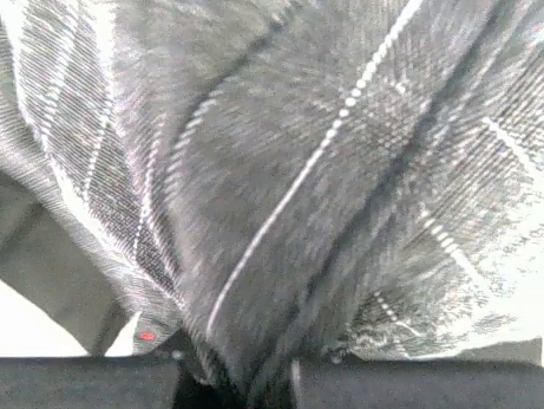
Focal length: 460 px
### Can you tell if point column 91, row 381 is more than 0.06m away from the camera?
no

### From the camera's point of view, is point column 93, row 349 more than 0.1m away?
yes

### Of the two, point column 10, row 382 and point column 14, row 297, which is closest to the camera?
point column 10, row 382

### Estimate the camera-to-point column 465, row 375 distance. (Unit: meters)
approx. 0.03m

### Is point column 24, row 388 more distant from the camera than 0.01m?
yes

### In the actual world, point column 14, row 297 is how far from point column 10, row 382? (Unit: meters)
approx. 0.27m

